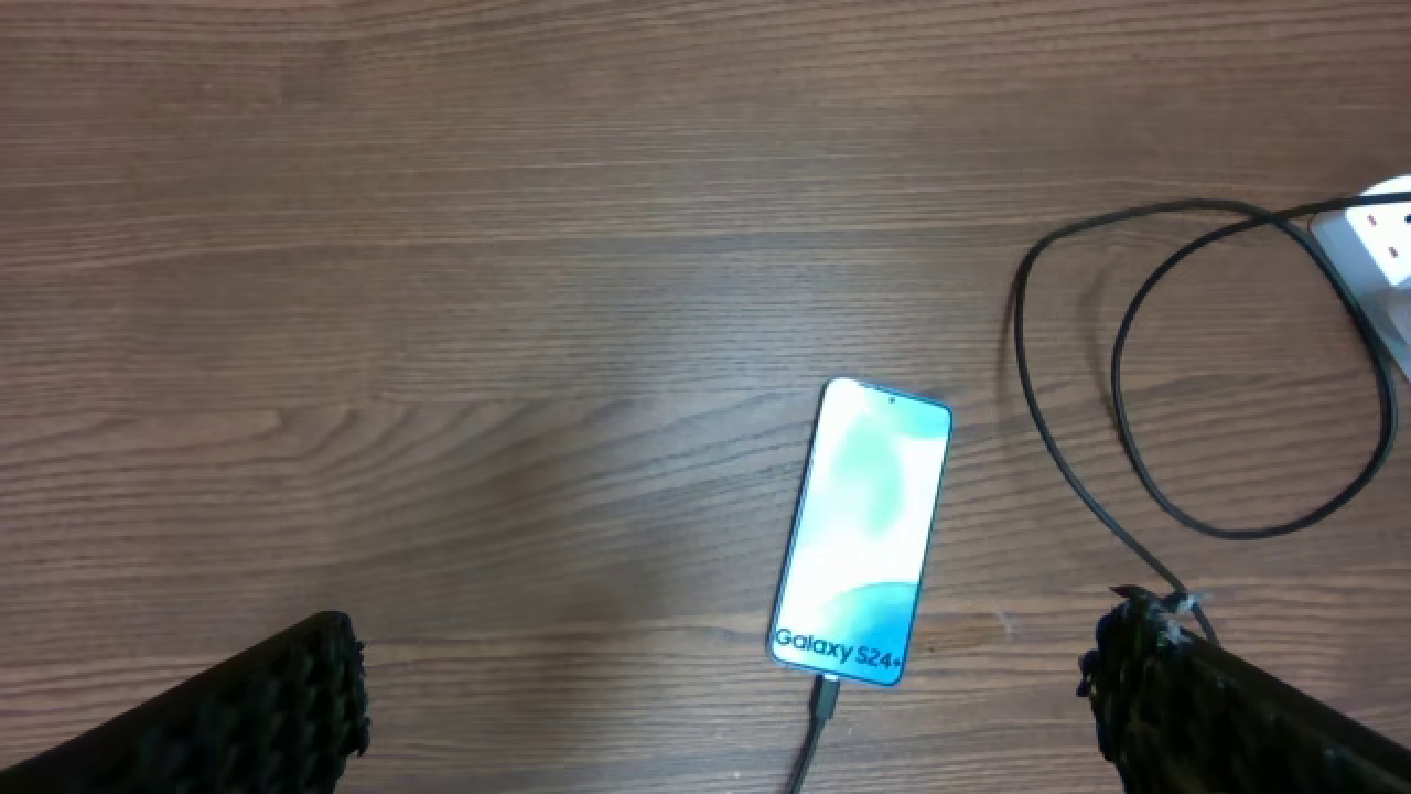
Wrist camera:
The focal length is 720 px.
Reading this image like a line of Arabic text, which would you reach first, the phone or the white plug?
the white plug
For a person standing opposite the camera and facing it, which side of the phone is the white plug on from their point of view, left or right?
left
